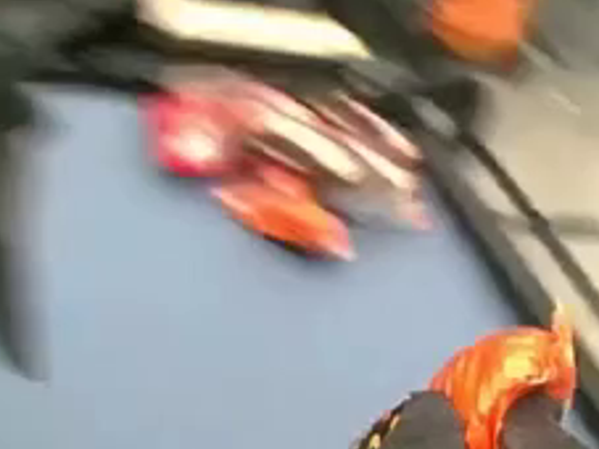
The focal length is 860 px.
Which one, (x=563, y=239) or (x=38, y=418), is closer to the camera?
(x=38, y=418)

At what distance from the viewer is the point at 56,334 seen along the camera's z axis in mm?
412

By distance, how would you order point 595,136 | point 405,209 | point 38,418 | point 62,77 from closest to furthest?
point 38,418 → point 405,209 → point 62,77 → point 595,136

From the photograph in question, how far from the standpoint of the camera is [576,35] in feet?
12.700

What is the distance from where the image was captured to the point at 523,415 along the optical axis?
0.093 meters

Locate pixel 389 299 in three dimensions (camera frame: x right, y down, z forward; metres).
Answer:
(0.054, 0.044, 0.495)

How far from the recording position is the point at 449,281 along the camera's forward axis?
0.525m

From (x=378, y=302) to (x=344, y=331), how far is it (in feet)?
0.121

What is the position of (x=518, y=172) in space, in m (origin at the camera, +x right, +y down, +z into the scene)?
(0.689, -0.160, 2.625)

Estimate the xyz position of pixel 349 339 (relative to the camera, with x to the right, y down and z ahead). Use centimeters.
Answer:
(2.8, 6.2, 45.8)

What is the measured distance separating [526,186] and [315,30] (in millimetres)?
1883

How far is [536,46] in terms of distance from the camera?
12.004 ft

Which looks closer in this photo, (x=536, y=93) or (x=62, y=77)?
(x=62, y=77)

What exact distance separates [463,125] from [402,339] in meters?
0.294

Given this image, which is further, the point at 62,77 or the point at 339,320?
the point at 62,77

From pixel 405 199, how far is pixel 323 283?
98 mm

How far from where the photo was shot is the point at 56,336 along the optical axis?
0.411 m

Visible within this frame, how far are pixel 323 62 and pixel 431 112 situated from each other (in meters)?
0.096

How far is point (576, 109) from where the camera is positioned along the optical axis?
10.474ft

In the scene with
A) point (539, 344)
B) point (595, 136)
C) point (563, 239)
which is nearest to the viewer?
point (539, 344)

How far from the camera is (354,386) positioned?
16.95 inches

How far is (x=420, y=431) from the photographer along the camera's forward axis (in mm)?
89

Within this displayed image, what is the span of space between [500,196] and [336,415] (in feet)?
7.025
